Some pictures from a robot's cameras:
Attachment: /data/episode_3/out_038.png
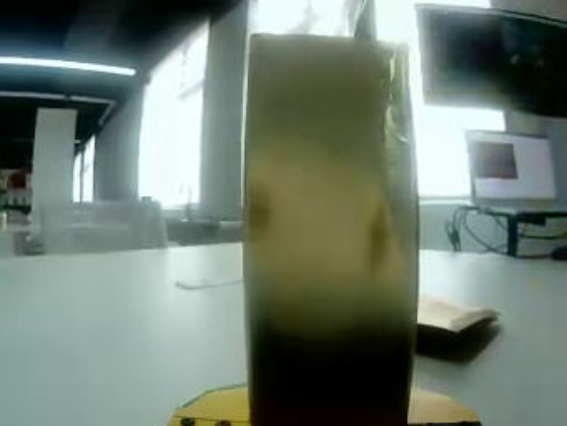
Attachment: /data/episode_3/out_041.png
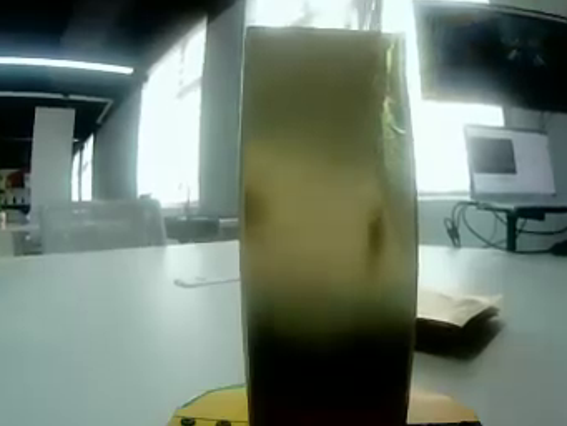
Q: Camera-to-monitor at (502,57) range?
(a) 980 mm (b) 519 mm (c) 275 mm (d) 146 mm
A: a
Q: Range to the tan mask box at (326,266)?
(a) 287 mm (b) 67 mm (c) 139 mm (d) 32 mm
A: b
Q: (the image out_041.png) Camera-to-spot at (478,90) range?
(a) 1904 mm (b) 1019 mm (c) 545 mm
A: b
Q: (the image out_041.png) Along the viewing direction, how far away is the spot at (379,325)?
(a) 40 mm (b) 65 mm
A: b
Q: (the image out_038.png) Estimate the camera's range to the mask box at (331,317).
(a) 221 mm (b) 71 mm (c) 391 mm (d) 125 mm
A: b
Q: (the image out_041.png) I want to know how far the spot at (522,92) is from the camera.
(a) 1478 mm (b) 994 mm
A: b
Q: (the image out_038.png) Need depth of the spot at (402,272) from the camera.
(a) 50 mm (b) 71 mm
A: b
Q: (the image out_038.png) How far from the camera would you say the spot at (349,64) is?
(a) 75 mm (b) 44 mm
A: a
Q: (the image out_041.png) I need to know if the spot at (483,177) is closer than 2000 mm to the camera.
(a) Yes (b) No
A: a
